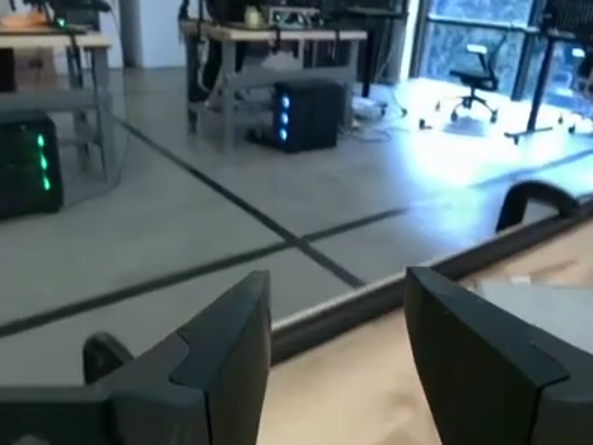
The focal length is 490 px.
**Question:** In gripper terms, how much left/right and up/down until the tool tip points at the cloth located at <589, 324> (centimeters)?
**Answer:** 25.1 to the right and 18.9 down

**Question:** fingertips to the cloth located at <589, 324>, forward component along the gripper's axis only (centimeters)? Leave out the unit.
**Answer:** 27.0

